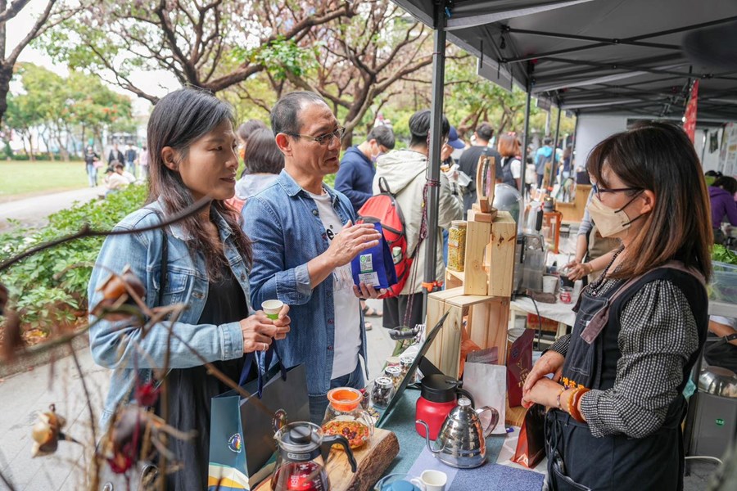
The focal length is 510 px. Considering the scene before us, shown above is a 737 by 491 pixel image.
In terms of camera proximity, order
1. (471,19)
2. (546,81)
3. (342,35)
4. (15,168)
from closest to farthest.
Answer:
1. (471,19)
2. (546,81)
3. (342,35)
4. (15,168)

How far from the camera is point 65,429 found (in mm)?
507

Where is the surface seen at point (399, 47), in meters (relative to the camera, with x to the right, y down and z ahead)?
(0.57, -3.70, 9.45)

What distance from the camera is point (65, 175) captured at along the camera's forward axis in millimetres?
28797

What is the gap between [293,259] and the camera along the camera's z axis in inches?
80.3

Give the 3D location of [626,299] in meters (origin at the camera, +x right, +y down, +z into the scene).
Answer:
(0.69, 0.14, 1.37)

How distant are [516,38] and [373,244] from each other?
11.2 ft

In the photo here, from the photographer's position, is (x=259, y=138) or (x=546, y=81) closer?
(x=259, y=138)

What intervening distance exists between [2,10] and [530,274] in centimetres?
449

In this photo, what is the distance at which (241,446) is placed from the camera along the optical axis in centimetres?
131

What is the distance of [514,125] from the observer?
2431 cm

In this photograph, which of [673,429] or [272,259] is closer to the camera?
[673,429]

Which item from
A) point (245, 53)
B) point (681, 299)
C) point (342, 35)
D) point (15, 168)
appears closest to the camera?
point (681, 299)

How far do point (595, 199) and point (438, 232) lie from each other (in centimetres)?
223

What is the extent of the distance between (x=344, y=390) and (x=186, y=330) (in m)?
0.62

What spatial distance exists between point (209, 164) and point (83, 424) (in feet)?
3.66

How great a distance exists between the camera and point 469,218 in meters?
2.44

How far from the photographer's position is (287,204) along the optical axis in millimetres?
2031

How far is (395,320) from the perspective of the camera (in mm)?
4035

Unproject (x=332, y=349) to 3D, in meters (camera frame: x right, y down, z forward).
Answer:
(-0.15, 0.42, 2.06)

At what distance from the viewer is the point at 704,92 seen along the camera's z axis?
7.59 meters

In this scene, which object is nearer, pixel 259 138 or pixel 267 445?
pixel 267 445

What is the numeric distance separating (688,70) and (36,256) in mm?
7185
